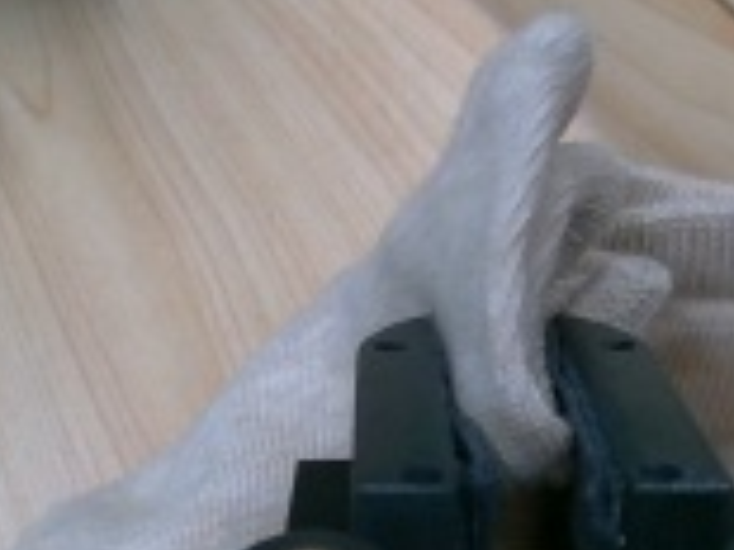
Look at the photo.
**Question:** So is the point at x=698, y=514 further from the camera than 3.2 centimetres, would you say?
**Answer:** yes

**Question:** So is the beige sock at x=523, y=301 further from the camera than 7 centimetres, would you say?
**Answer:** yes

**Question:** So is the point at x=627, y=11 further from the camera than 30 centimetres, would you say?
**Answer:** no

